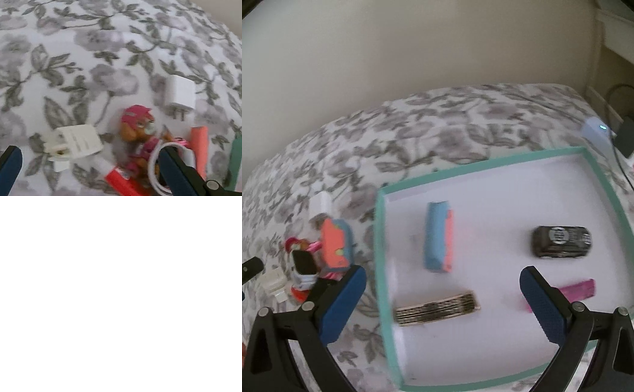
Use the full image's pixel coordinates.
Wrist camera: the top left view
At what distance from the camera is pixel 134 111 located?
0.190 metres

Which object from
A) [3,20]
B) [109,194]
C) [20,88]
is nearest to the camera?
[109,194]

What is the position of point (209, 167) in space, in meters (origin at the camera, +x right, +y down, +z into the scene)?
(0.129, 0.095, 0.218)

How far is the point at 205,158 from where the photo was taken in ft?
0.630

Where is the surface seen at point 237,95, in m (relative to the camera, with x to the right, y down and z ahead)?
(0.219, -0.006, 0.282)

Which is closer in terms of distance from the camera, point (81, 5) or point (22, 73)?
point (22, 73)

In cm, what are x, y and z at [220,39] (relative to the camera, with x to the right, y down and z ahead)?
(23.1, -12.9, 34.7)

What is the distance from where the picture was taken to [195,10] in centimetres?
37.3

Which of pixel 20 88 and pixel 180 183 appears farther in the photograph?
pixel 20 88

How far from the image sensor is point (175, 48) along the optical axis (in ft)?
0.957

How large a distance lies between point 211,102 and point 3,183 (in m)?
0.285

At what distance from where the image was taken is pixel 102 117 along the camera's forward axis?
0.214 meters

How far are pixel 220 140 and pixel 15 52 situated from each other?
33.2cm

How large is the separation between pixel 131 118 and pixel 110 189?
0.273 feet

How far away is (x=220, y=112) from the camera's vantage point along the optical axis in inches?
10.22

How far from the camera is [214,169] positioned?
0.218m

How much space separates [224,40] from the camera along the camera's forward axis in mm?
348

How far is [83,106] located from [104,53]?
88 mm

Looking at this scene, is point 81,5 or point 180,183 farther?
point 81,5

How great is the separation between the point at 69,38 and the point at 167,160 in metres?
0.212

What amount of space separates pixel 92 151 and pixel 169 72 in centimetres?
17.1

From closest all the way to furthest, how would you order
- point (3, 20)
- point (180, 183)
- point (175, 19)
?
point (180, 183)
point (3, 20)
point (175, 19)

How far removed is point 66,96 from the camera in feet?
0.701
